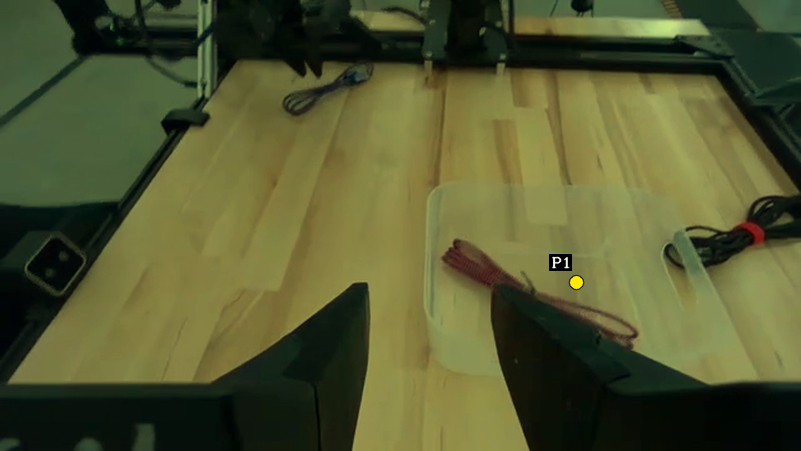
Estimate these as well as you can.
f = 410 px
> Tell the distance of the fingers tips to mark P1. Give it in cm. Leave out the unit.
30.5
